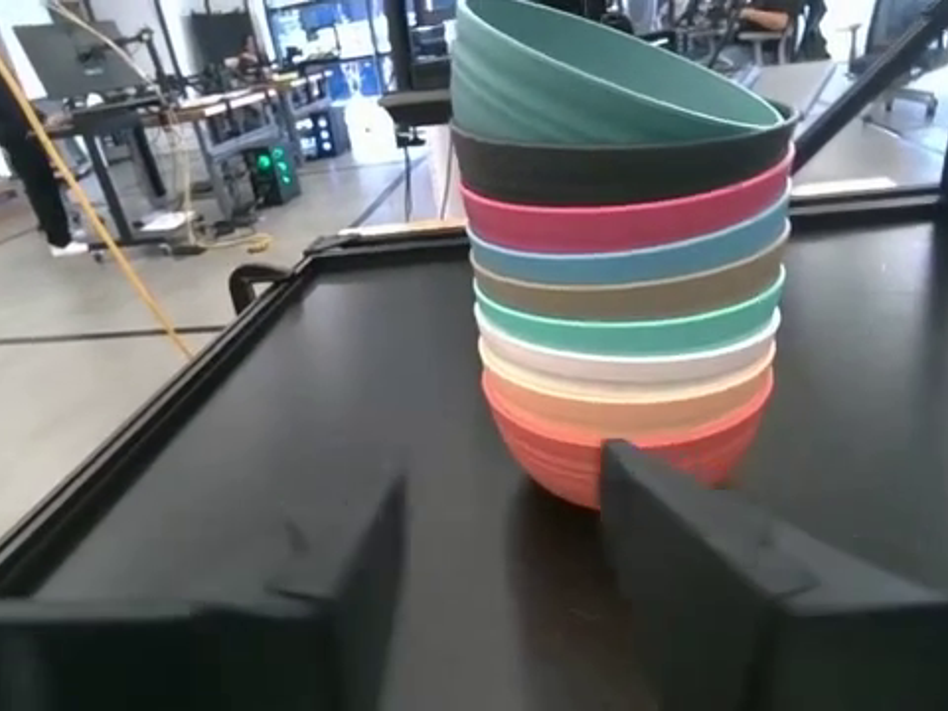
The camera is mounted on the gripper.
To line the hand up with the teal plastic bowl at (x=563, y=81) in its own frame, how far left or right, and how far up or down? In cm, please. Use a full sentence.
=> The alignment correction needed for the teal plastic bowl at (x=563, y=81) in the gripper frame is 3.0 cm to the right and 7.1 cm up.
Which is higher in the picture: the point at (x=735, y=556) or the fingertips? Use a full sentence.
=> The fingertips are higher in the picture.
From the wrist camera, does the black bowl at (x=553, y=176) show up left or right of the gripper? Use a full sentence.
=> In the photo, the black bowl at (x=553, y=176) is found to the right of the gripper.
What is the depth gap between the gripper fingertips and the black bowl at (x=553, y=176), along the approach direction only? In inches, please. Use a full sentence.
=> For the fingertips to be even with the black bowl at (x=553, y=176), the arm must advance 6.0 in.
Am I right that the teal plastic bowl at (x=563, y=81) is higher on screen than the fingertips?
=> Yes.
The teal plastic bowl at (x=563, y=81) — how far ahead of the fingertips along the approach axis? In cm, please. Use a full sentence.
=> In the gripper's forward direction, the gap from the tips to the teal plastic bowl at (x=563, y=81) measures 14.6 cm.
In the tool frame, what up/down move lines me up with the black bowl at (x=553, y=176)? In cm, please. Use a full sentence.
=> The up/down move of the end effector in its own frame that lines it up with the black bowl at (x=553, y=176) is 3.9 cm up.
